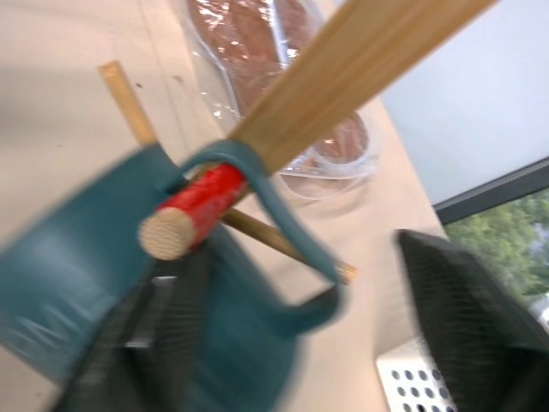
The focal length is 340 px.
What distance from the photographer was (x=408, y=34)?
8.2 cm

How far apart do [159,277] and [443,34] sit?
8.7cm

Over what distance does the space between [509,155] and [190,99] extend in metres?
0.560

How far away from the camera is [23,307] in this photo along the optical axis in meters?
0.088

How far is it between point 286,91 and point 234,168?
0.092ft

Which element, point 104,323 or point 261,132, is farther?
point 261,132

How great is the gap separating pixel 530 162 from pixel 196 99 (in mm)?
567

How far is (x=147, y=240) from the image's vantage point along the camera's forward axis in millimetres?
69

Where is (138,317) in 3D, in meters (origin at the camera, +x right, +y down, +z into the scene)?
(-0.025, 0.021, 0.064)

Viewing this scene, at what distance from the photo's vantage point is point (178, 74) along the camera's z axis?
0.320m

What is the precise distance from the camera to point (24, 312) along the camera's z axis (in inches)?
3.49

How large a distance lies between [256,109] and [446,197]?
66.5 centimetres

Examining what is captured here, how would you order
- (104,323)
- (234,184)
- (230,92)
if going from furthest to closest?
(230,92)
(234,184)
(104,323)

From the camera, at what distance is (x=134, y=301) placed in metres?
0.067

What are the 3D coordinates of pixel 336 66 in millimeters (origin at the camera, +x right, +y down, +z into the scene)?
(18, -37, 91)

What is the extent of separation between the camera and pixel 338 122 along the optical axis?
101mm

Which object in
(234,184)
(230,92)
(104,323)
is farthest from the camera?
(230,92)

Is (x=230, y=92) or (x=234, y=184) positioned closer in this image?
(x=234, y=184)

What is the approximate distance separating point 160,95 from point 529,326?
1.001ft

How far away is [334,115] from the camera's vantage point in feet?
0.327

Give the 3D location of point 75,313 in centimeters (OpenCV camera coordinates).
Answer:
(-5.0, 2.8, 8.6)

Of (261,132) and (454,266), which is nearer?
(454,266)

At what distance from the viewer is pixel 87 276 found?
0.279 ft
